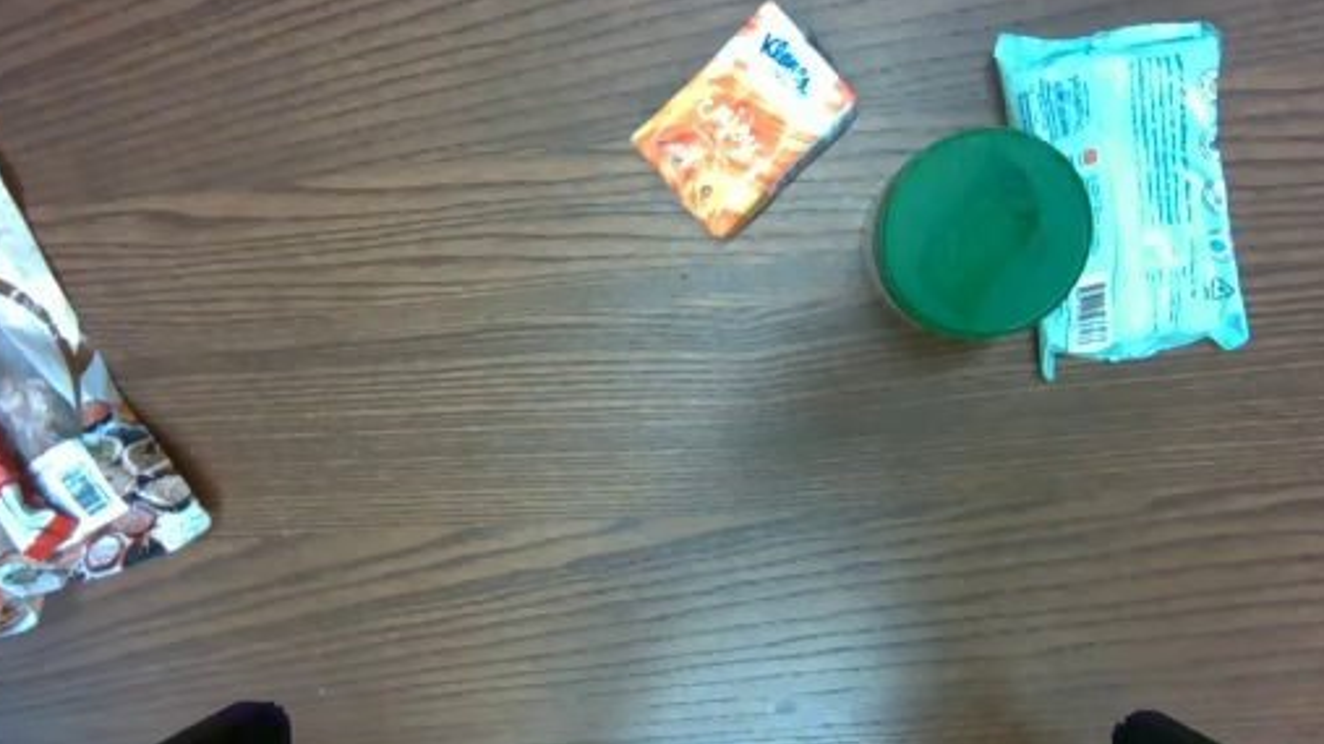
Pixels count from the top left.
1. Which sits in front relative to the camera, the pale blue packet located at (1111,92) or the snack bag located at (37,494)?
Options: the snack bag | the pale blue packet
the pale blue packet
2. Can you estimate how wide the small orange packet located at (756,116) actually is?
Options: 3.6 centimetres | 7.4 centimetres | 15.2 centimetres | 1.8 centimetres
7.4 centimetres
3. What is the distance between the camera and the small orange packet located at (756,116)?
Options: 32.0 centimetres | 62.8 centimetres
32.0 centimetres
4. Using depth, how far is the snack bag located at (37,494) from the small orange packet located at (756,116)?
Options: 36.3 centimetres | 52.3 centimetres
36.3 centimetres
